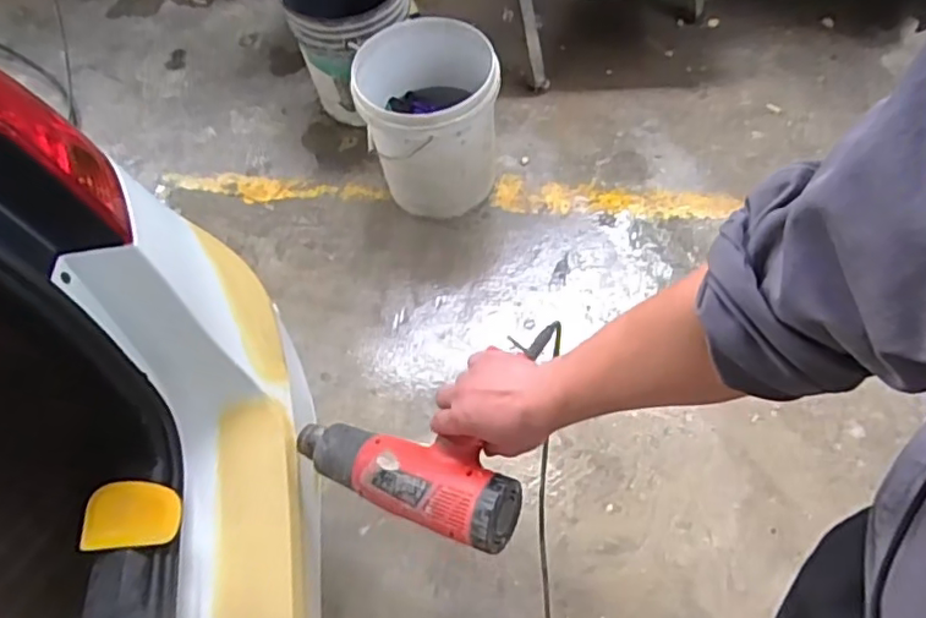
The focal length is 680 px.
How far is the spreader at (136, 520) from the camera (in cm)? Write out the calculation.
Edges: (83, 518), (182, 509)
True span: about 9.9 cm
Apparent span = sqrt((182 - 83)^2 + (518 - 509)^2) = 99 px
Distance = focal length * true span / apparent span = 680 * 9.9 / 99 = 68.0 cm
